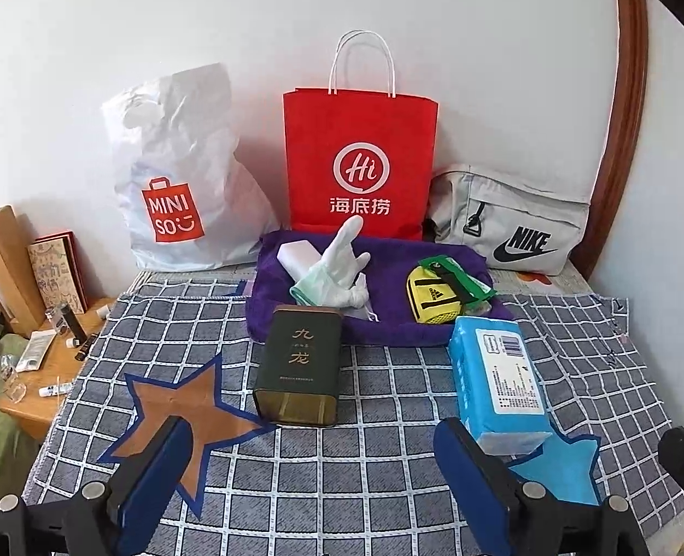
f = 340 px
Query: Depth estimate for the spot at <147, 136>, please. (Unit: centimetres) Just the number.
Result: 35.7
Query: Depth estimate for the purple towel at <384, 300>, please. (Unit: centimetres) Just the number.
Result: 48.1
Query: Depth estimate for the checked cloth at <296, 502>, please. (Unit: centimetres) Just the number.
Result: 24.9
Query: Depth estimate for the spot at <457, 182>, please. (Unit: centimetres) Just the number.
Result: 53.8
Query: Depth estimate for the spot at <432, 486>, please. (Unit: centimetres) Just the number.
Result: 26.8
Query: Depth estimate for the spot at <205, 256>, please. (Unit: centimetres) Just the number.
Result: 49.0
